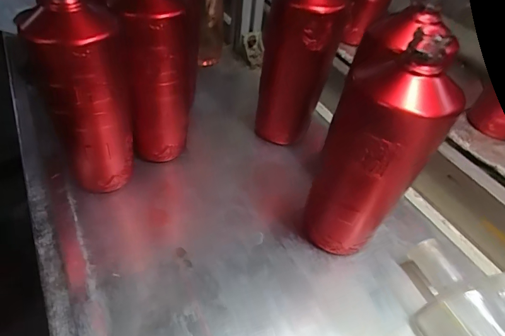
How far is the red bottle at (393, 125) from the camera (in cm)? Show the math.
Edge pixels: (446, 32), (311, 243)
True size ≈ 22.6 cm
Size in pixels = √((446 − 311)² + (243 − 32)²) = 250 px
Focal length ≈ 360 px
Depth = focal length × true size / size in pixels = 360 × 22.6 / 250 = 32.5 cm
